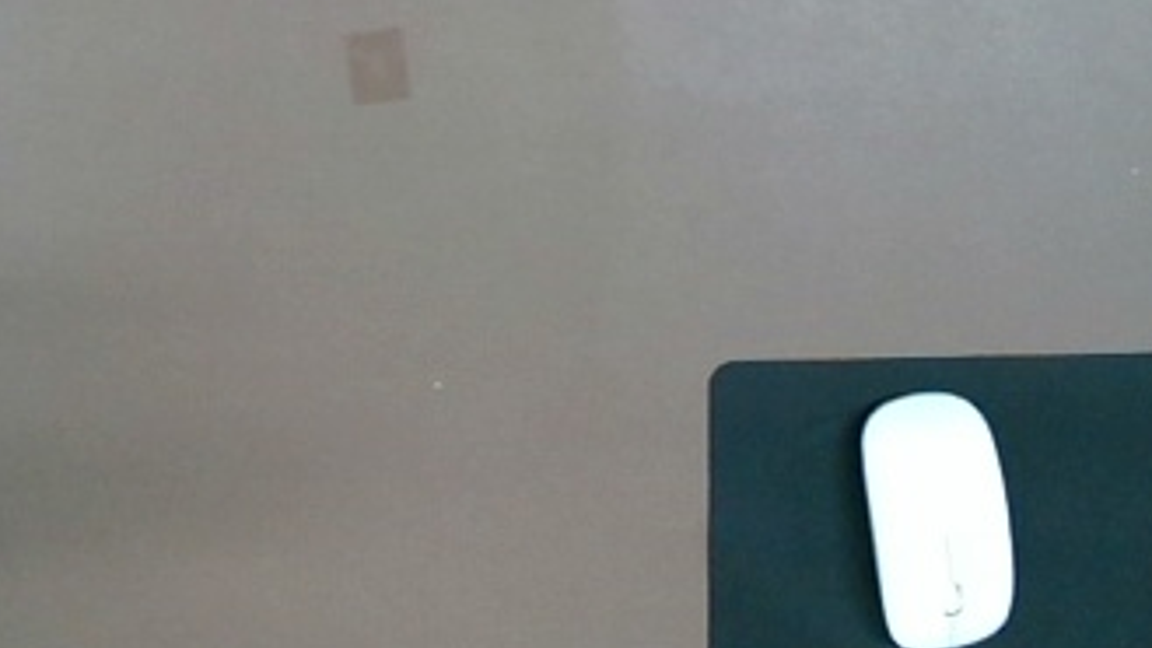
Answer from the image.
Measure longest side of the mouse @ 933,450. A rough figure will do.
I'd guess 0.11m.
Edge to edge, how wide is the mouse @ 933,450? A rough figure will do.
Best guess: 0.06m.
